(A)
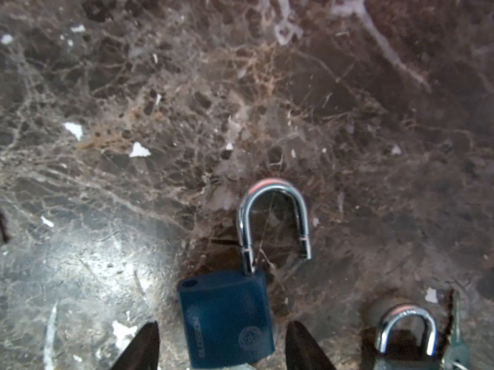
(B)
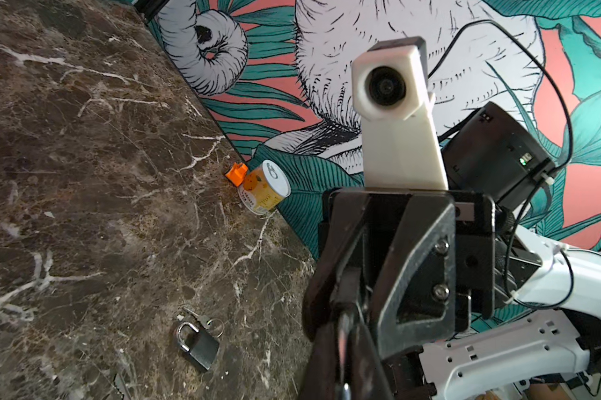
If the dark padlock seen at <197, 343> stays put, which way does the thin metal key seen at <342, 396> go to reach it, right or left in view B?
left
